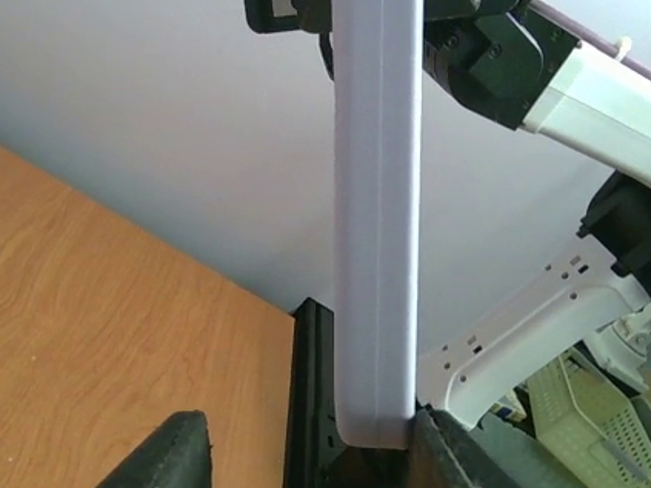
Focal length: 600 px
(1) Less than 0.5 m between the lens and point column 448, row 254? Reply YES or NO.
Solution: NO
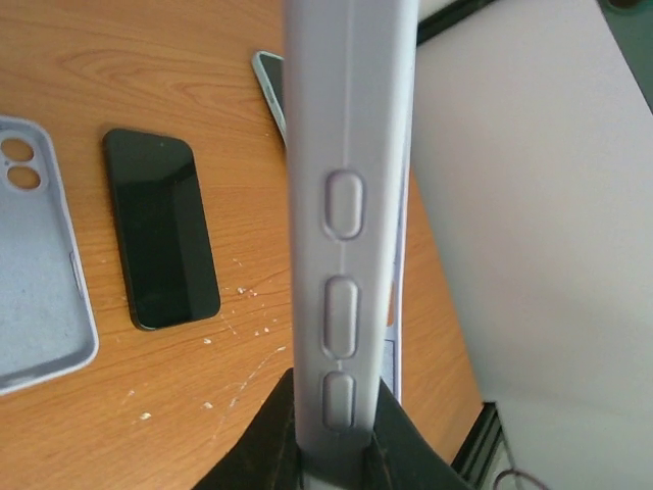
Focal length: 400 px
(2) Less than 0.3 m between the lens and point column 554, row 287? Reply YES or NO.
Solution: NO
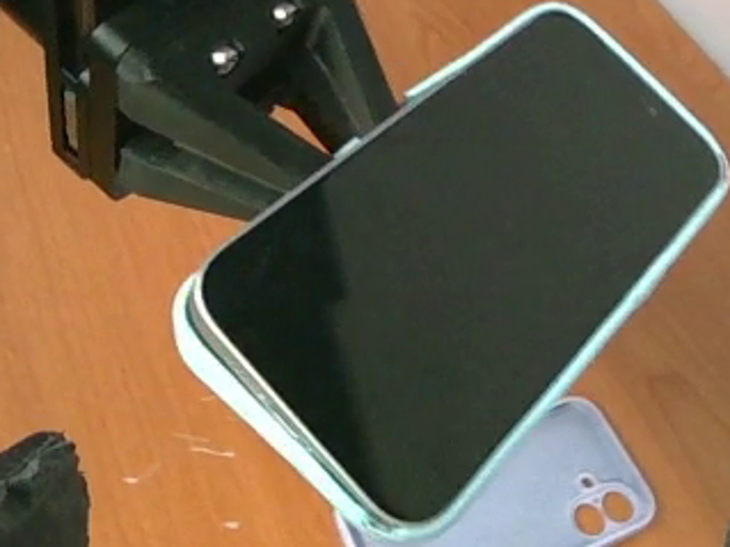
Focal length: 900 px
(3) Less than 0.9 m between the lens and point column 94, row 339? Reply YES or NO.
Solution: YES
